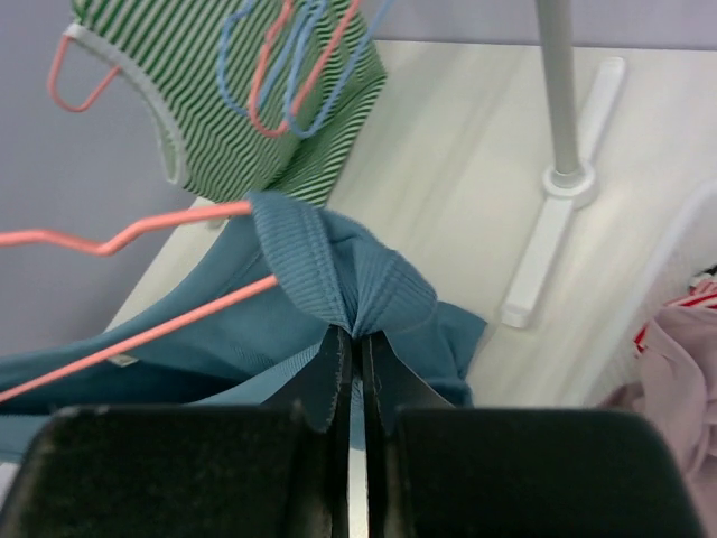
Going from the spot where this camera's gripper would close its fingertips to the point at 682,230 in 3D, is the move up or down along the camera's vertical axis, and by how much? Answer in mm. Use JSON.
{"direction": "up", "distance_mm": 55}

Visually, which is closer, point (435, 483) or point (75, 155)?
point (435, 483)

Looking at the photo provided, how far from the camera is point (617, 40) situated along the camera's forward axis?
1.872ft

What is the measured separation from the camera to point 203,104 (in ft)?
1.572

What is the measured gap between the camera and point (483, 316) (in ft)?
1.608

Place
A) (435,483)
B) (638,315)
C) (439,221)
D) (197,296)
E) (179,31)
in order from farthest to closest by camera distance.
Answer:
1. (439,221)
2. (179,31)
3. (638,315)
4. (197,296)
5. (435,483)

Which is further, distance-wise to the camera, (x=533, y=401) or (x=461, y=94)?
(x=461, y=94)

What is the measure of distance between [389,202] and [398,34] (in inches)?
13.61

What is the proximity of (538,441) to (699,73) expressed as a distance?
2.184 feet

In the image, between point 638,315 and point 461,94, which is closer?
point 638,315

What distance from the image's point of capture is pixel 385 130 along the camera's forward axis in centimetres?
67.9

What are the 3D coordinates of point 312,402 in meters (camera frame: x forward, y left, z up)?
(0.081, 0.009, -0.024)

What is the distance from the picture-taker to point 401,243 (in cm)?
57.5

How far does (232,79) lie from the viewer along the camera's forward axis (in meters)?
0.492

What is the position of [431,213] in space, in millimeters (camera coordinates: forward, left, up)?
(578, -91, 79)

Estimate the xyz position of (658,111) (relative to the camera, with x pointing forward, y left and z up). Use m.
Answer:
(0.514, -0.350, 0.192)

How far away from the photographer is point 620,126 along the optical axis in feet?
1.720

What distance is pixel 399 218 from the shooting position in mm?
596

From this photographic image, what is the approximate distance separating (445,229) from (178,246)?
0.468 meters

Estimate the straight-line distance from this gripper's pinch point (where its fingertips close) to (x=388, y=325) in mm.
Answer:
22

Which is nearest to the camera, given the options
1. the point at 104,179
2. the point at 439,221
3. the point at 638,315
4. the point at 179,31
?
the point at 638,315

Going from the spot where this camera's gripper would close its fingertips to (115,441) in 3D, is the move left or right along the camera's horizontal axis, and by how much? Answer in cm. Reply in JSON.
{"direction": "left", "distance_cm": 1.7}

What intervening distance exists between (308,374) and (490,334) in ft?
1.349

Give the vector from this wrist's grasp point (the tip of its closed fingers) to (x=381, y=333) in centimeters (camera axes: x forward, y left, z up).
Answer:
(-2.0, -0.7, 0.2)

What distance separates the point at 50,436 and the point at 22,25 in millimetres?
743

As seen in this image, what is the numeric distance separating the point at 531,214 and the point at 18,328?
76.7 cm

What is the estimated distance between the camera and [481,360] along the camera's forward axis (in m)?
0.470
